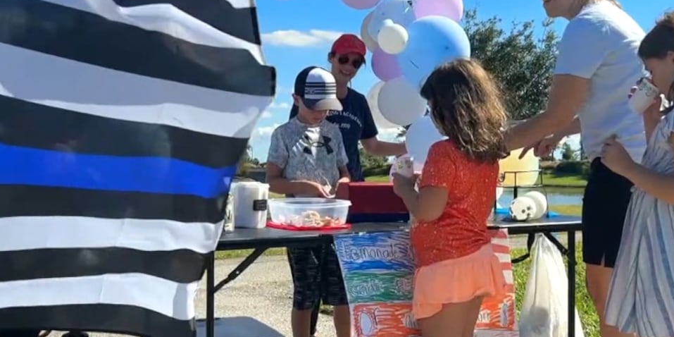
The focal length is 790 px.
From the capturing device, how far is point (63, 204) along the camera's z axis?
5.16ft

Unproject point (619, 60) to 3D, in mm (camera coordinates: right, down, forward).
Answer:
(1001, -381, 2817)

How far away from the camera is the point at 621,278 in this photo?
276 centimetres

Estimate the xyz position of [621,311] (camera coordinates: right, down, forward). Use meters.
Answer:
(0.98, 0.49, 2.75)

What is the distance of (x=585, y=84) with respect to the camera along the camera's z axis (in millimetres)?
2819

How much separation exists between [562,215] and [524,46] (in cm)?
1969

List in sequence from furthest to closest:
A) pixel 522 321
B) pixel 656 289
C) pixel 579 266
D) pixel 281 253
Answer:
pixel 281 253 > pixel 579 266 > pixel 522 321 > pixel 656 289

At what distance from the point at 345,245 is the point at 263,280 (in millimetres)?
4265

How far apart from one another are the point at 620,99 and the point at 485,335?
3.86ft

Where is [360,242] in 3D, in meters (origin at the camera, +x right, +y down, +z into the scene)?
(0.09, 0.30, 3.16)

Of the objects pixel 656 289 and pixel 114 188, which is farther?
pixel 656 289

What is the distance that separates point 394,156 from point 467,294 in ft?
5.24

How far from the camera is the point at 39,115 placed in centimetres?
154

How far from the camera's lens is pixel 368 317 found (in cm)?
320

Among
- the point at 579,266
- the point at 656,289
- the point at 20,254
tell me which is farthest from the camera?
the point at 579,266

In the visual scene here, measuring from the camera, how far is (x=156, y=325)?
1.64 meters

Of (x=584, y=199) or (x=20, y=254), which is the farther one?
(x=584, y=199)

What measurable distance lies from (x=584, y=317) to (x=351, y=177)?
2341mm

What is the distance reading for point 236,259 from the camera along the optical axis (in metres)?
8.58

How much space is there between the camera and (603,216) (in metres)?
2.87

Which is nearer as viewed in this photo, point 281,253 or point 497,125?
point 497,125

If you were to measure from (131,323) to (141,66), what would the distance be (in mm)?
528

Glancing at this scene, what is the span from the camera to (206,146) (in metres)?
1.63
